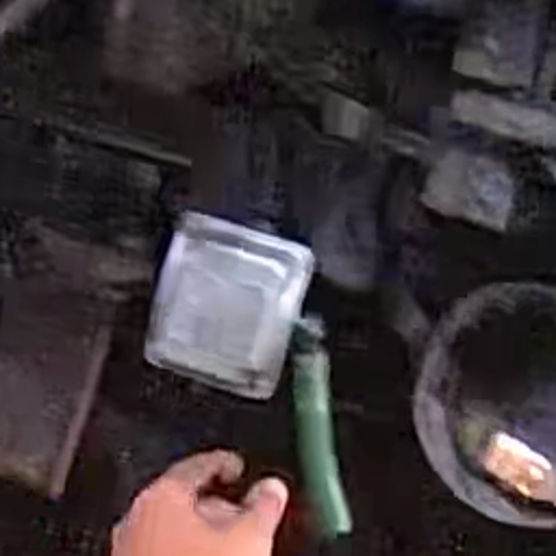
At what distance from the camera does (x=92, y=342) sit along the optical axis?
3.970ft

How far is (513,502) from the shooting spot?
67.6 centimetres

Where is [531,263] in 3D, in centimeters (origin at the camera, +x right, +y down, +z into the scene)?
(12.8, -0.7, 64.0)

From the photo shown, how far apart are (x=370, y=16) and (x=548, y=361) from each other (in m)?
0.20

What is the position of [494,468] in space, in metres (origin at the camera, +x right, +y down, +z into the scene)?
(0.117, 0.103, 0.675)

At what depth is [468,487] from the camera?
0.69 meters

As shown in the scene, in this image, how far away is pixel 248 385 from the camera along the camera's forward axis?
0.69 metres

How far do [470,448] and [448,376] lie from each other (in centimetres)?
4.2

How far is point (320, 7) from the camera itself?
2.065ft

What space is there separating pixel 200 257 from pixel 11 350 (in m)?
0.59

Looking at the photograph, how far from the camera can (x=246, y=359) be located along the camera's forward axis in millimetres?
671

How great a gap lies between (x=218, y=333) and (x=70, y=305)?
0.57 metres

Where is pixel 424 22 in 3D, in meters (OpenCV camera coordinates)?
(0.070, -0.121, 0.614)

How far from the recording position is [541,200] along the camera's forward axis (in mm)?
619

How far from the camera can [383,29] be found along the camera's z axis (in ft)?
2.05

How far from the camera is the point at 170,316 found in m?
0.68

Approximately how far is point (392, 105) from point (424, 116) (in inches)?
0.79
